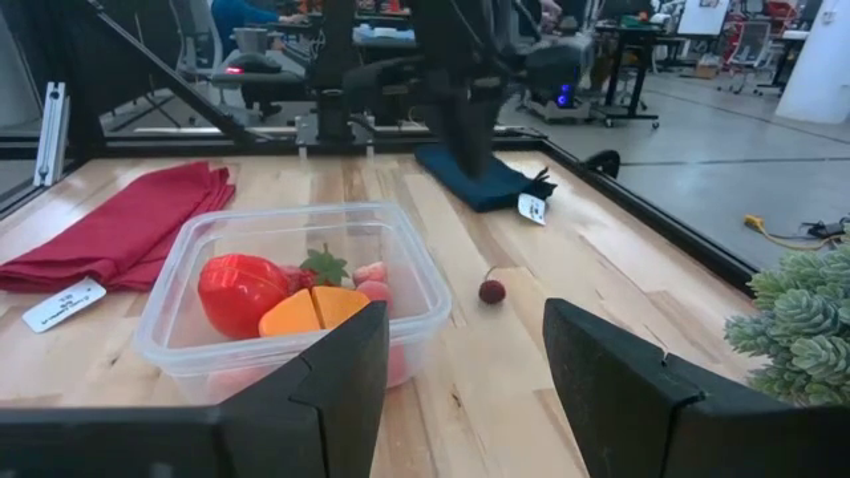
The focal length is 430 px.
sideways + vertical offset from gripper axis to the produce at (x=290, y=319) Left by 10.1 centimeters, then down by 9.2 centimeters.
how far in front of the tool tip is the produce at (x=290, y=319), along the approach 15.1 centimeters.
If the hand keeps moving straight where it points, how far until the fingertips are level with the red tomato at (x=243, y=284)? 16.4 centimeters.
Lateral offset, tool tip to the red tomato at (x=243, y=284)? Left by 13.4 centimeters.
